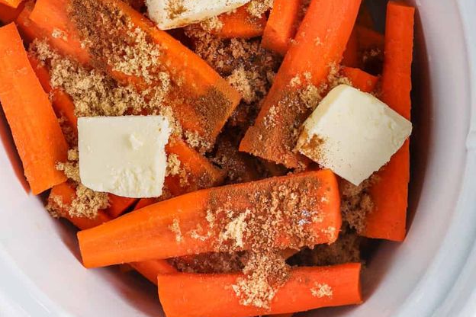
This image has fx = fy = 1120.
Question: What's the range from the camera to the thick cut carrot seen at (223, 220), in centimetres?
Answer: 44.3 centimetres

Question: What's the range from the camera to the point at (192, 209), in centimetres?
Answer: 44.6 centimetres

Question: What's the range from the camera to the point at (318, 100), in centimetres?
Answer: 44.9 centimetres

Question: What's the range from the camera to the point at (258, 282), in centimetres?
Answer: 44.7 centimetres

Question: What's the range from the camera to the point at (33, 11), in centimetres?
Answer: 46.0 centimetres

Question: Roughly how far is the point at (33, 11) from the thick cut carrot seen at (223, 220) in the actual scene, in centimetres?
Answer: 11.5 centimetres

